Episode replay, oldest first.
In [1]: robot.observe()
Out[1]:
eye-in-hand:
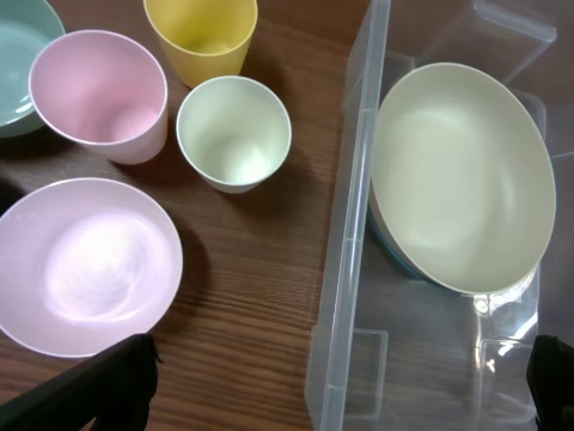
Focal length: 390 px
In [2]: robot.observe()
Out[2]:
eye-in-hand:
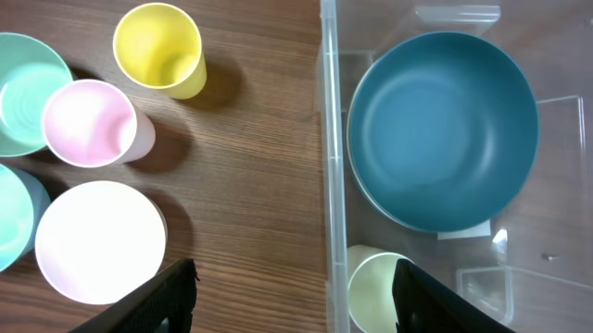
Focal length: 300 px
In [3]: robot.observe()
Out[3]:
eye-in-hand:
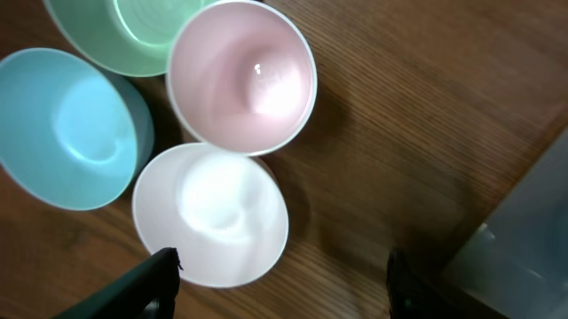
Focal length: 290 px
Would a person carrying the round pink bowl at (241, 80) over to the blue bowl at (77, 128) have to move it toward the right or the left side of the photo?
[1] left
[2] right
[1] left
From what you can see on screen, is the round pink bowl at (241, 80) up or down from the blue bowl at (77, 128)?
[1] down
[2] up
[2] up
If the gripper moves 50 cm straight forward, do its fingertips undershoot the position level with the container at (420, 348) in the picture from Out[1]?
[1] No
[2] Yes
[1] No
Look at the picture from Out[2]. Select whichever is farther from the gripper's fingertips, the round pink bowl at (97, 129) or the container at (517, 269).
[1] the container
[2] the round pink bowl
[1] the container
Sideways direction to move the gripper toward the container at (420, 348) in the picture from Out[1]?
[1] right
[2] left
[1] right
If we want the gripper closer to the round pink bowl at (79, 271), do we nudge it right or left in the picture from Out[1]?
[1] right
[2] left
[2] left
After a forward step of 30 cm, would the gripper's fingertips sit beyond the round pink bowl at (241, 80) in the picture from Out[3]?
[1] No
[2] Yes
[2] Yes
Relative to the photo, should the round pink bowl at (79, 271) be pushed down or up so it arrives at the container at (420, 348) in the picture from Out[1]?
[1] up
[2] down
[2] down
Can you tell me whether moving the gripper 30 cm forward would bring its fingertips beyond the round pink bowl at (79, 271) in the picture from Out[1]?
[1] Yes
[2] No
[1] Yes
